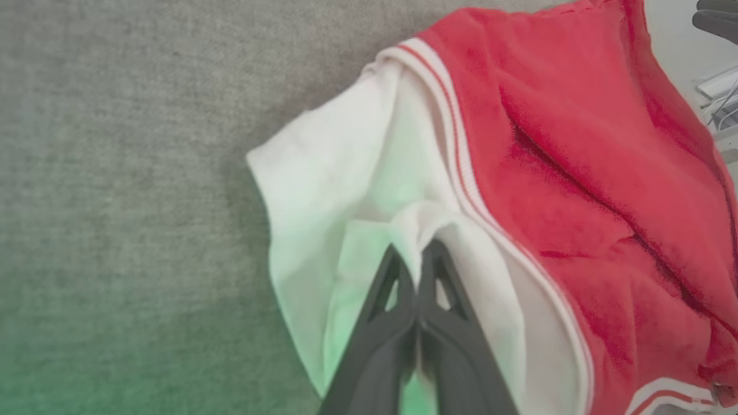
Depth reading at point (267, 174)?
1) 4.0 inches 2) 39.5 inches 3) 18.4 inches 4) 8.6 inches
1)
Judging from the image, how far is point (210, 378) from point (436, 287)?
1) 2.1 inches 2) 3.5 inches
1)
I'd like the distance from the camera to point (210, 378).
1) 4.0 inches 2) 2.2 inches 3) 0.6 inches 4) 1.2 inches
1)
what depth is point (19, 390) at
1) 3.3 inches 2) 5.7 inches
1)
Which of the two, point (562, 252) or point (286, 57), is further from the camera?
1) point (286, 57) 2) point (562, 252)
2)
